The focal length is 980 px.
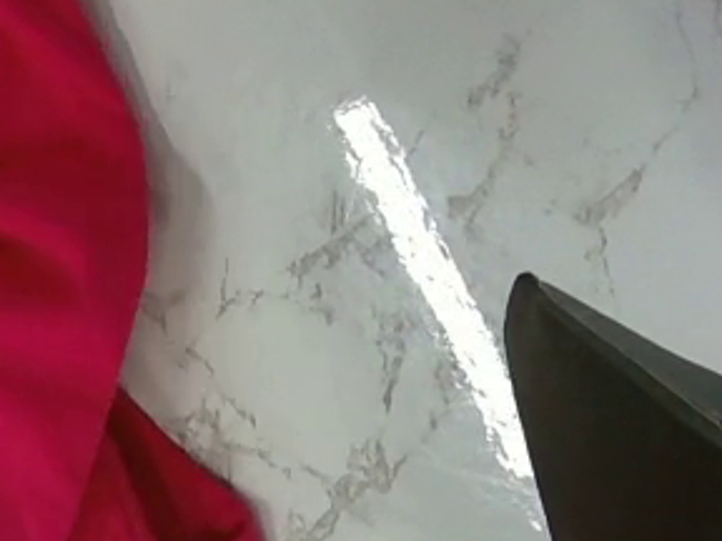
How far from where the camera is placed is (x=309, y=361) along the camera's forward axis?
24.2 centimetres

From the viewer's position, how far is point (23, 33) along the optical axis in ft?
0.72

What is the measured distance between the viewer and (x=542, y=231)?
0.21 metres

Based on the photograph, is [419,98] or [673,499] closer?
[673,499]

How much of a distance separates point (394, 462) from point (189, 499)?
59mm

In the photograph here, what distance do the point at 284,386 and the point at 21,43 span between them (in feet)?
0.35

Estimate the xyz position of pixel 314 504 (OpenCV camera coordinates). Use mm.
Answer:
(-12, 59, 257)

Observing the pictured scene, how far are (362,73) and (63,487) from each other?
4.80 inches

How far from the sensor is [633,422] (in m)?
0.11

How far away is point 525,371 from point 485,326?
0.241 ft

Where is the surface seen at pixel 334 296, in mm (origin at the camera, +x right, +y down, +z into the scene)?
(-7, 6, 234)

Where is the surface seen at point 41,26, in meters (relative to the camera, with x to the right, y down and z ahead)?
(-0.075, -0.058, 0.221)

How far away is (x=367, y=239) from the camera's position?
226mm

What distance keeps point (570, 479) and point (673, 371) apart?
2.6 centimetres

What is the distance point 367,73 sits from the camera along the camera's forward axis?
0.21 m

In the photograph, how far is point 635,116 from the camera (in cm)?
19.6

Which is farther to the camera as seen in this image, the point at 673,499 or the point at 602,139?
the point at 602,139

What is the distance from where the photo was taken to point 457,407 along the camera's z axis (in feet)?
0.76

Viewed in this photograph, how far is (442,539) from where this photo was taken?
0.25m

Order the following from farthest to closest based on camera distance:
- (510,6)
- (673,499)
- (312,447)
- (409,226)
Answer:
(312,447), (409,226), (510,6), (673,499)

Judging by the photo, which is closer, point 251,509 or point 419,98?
point 419,98

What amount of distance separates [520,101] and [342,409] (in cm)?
8.8

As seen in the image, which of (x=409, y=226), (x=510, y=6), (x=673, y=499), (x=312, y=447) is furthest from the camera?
(x=312, y=447)
